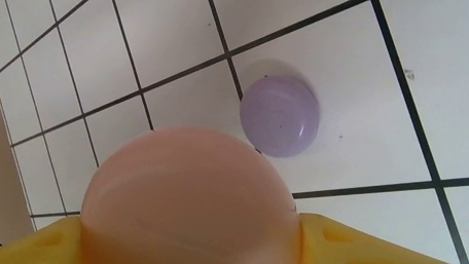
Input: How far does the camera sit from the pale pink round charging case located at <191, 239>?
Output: about 0.085 meters
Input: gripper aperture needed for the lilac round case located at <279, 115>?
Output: about 0.048 meters
